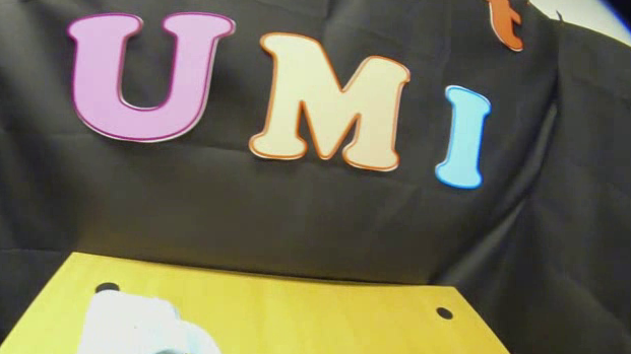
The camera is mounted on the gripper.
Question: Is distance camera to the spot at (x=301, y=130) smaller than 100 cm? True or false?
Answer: True.

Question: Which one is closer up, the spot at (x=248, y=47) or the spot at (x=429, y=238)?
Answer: The spot at (x=248, y=47).

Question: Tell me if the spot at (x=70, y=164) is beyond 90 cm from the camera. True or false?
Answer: False.

